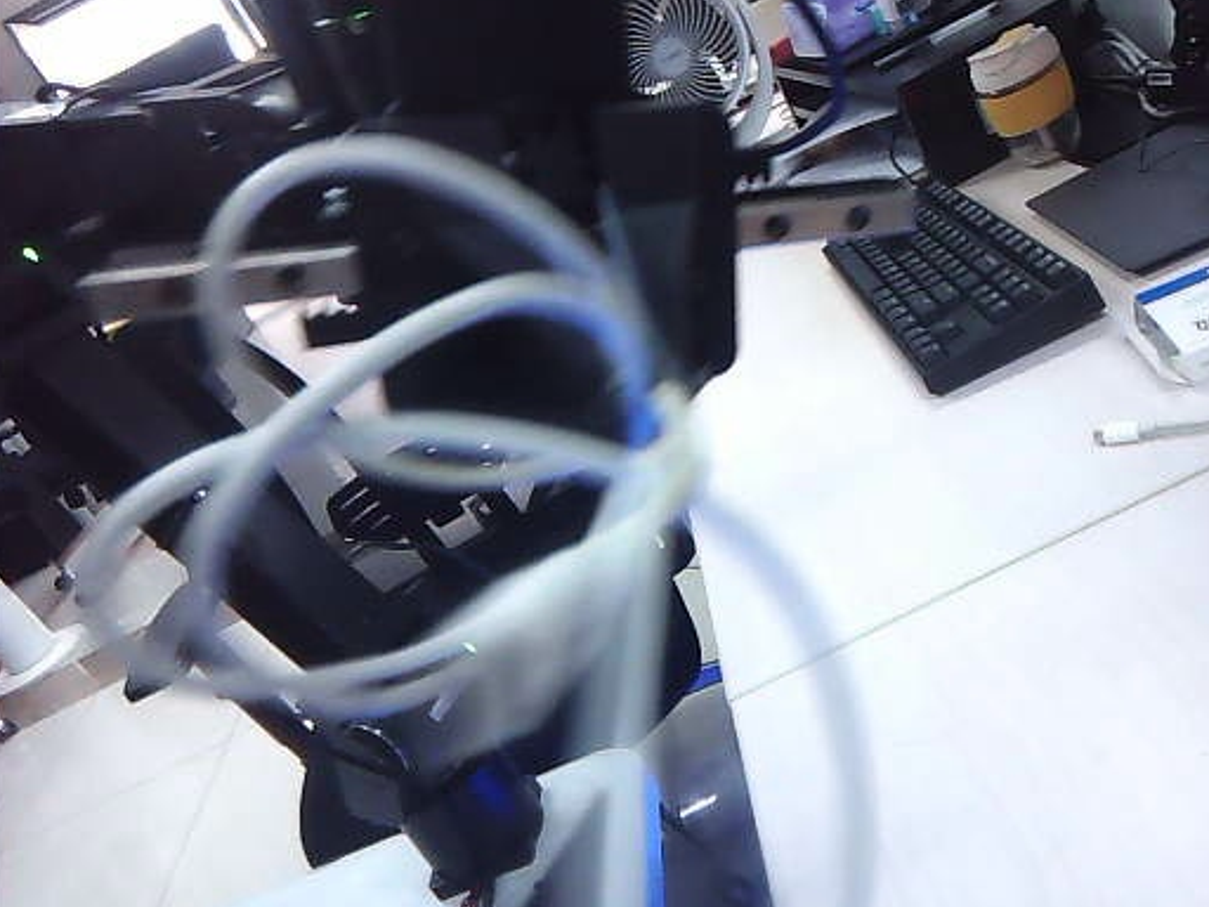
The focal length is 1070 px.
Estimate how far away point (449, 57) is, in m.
0.20
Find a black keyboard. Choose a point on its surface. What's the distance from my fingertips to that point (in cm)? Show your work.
Where the fingertips would meet: pixel (654, 811), depth: about 9.6 cm
Black keyboard: pixel (969, 296), depth: about 82.3 cm
Forward = object depth - fingertip depth = 82.3 - 9.6 = 72.7 cm
Right of the fingertips: about 17.3 cm
Down from the fingertips: about -11.2 cm
Distance = sqrt(forward^2 + right^2 + down^2) = sqrt(72.7^2 + 17.3^2 + (-11.2)^2) = 75.6 cm
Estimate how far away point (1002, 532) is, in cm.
61.1
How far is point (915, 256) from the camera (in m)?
0.94
